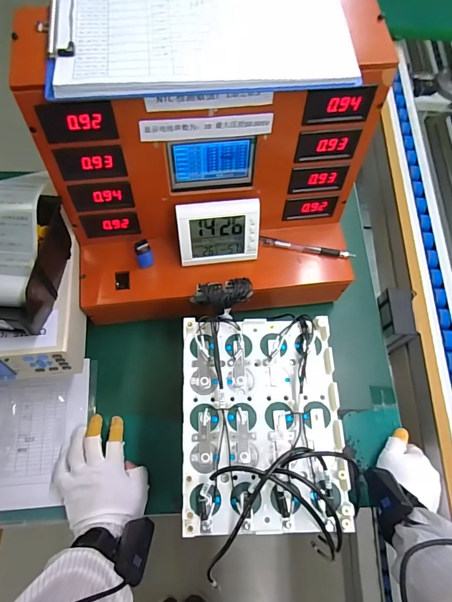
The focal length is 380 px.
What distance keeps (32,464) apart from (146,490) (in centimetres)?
17.1

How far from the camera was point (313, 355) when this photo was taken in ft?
1.498

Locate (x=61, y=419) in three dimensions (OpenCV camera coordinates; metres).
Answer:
(-0.247, 0.178, 0.553)

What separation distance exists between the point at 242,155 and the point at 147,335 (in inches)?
11.84

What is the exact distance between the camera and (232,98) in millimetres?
434

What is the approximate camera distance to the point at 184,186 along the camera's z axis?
0.529m

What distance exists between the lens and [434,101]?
101.5 centimetres

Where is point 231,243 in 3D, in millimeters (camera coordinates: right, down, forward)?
(7, -79, 553)

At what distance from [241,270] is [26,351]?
12.54 inches

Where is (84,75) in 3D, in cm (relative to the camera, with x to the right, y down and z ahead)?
(-13.8, -21.9, 39.0)

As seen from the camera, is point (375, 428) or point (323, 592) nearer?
point (375, 428)

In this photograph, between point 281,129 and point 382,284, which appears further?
point 382,284

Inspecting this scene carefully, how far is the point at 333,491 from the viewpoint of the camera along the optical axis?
0.391m

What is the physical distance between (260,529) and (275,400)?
136 mm

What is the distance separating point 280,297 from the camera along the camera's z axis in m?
0.624

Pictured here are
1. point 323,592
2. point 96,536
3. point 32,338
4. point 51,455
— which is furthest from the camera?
point 323,592

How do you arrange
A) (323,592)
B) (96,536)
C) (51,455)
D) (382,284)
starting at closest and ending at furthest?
1. (96,536)
2. (51,455)
3. (382,284)
4. (323,592)

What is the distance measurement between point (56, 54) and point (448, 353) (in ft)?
2.170

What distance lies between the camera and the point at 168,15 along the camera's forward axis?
43.4cm

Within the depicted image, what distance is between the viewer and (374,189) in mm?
830

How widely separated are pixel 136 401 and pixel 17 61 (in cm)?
43.7

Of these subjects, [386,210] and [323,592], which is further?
[323,592]

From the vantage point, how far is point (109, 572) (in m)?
0.375
